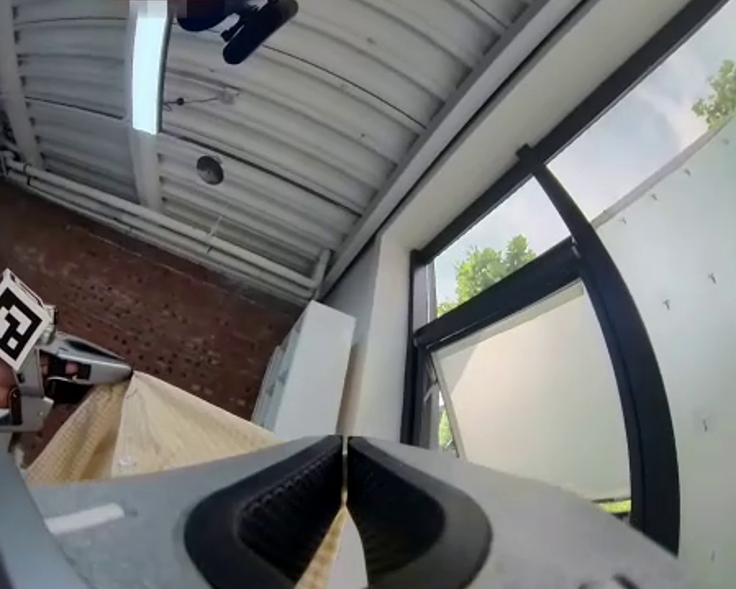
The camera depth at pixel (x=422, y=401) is 107 centimeters.
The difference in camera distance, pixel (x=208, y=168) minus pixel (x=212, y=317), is -57 centimeters.
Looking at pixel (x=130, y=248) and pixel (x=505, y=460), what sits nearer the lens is pixel (x=505, y=460).
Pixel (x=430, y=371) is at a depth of 119 centimeters.
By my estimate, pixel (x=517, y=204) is 116 centimeters from the camera.
